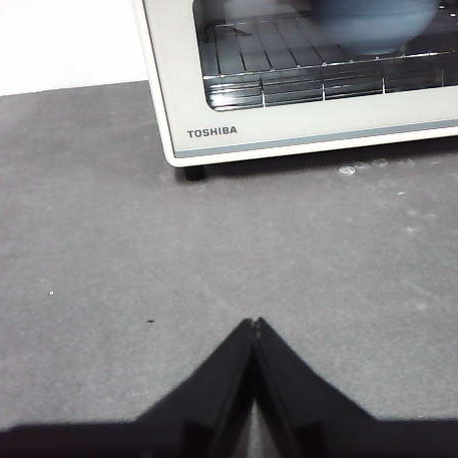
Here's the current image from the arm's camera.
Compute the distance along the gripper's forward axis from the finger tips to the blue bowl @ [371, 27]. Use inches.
Still 11.5 in.
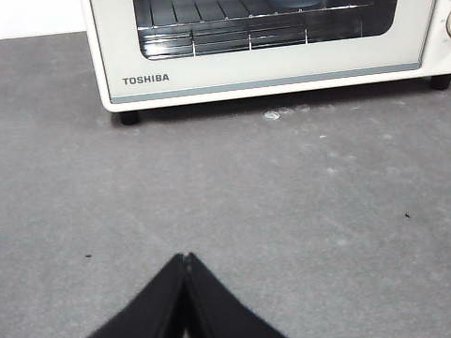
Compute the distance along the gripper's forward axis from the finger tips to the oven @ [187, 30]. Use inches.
Still 11.3 in.
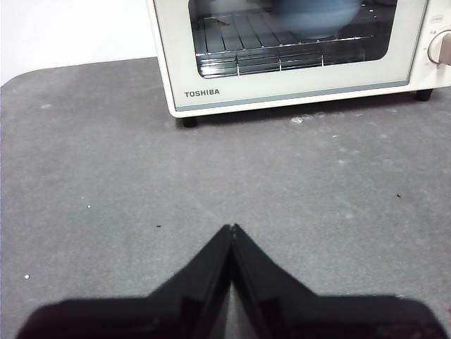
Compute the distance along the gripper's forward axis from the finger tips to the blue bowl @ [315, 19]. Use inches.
Still 11.5 in.
